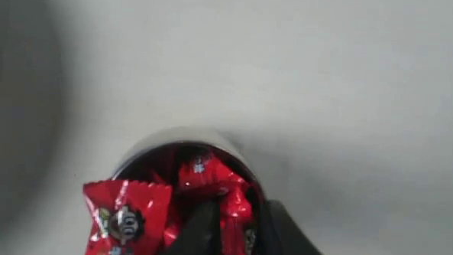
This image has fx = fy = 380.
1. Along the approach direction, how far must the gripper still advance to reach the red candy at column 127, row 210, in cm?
around 1.3 cm
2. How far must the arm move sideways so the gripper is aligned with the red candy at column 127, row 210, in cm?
left by 4.0 cm
